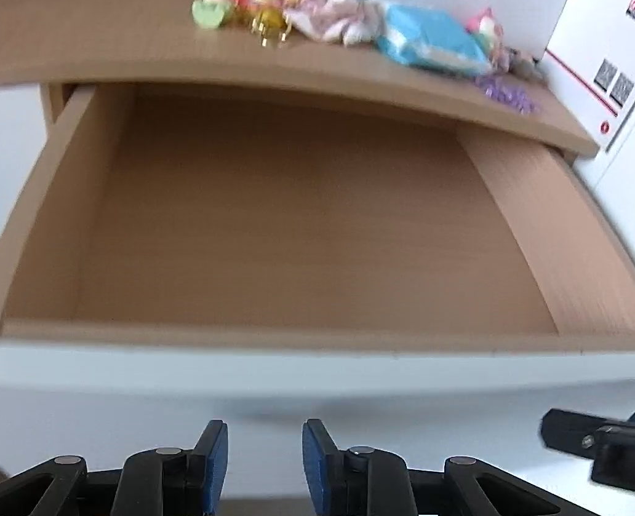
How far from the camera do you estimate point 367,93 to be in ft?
0.943

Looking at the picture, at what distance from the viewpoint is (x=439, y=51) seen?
0.285m

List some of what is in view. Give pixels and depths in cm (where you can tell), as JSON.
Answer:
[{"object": "drawer", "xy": [293, 234]}, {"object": "blue packet", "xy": [432, 39], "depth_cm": 28.2}]

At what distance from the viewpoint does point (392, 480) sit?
83 mm

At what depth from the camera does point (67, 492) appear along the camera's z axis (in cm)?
6.8

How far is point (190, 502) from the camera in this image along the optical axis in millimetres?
86

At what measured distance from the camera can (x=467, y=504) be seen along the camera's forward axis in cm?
7.1
